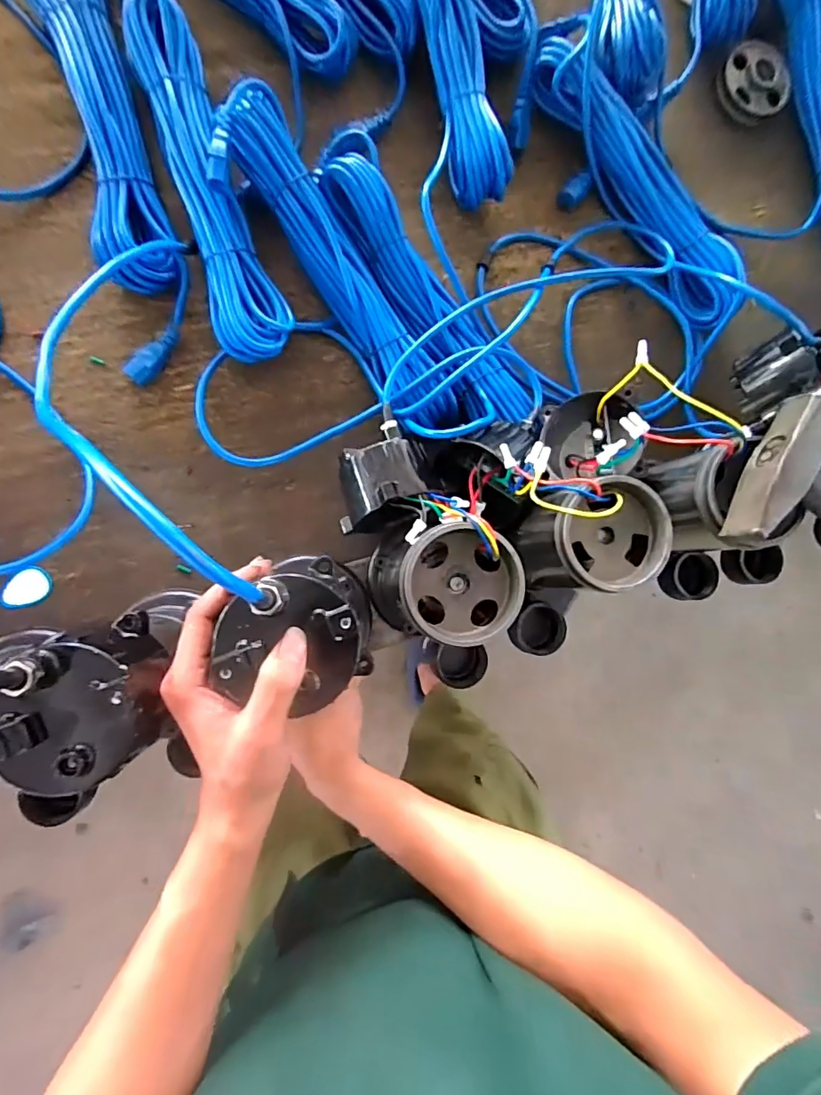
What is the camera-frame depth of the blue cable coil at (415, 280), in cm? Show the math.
Edges: (332, 143), (517, 422)
Physical size across the line of sight ≈ 34.1 cm
Apparent size = √((517 - 332)² + (422 - 143)²) = 335 px
Focal length ≈ 510 px
Depth = focal length × physical size / apparent size = 510 × 34.1 / 335 = 51.9 cm
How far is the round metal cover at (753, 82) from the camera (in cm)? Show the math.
Edges: (753, 39), (753, 126)
Physical size across the line of sight ≈ 10.4 cm
Apparent size = 126 - 39 = 87 px
Depth = focal length × physical size / apparent size = 510 × 10.4 / 87 = 61.0 cm
